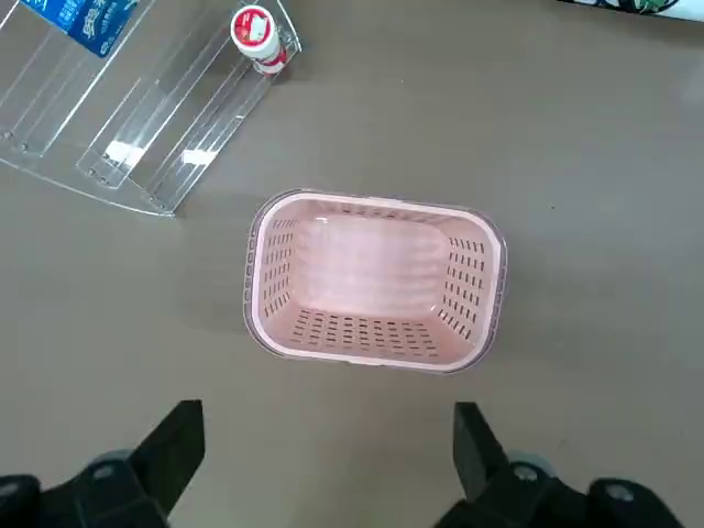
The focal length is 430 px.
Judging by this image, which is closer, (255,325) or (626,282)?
(255,325)

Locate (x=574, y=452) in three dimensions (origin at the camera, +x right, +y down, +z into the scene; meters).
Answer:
(0.375, 0.310, 0.718)

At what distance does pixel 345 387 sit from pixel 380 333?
14.1 centimetres

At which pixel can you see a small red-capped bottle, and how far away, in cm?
(255, 32), 51.0 cm

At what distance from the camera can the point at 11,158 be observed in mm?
622

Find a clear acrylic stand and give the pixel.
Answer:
(133, 120)

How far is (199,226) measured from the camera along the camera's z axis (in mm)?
656

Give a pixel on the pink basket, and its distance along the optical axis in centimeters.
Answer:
(374, 281), 66.7 centimeters

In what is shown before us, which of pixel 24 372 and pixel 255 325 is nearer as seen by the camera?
pixel 255 325

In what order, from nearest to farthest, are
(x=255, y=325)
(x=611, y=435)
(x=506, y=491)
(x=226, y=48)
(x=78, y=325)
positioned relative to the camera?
(x=506, y=491)
(x=255, y=325)
(x=226, y=48)
(x=78, y=325)
(x=611, y=435)

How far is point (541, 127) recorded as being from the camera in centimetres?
64.8

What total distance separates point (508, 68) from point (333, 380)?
55.2cm

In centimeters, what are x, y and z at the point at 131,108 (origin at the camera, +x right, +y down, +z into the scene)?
(-32.8, -23.9, 62.4)

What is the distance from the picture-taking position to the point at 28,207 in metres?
0.65

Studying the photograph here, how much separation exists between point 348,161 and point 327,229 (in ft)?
0.35

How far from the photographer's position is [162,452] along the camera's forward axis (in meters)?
0.11

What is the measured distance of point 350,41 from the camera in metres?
0.62

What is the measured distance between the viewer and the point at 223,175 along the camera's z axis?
646 mm

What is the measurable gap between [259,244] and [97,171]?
335 millimetres

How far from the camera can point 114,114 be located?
62.5cm
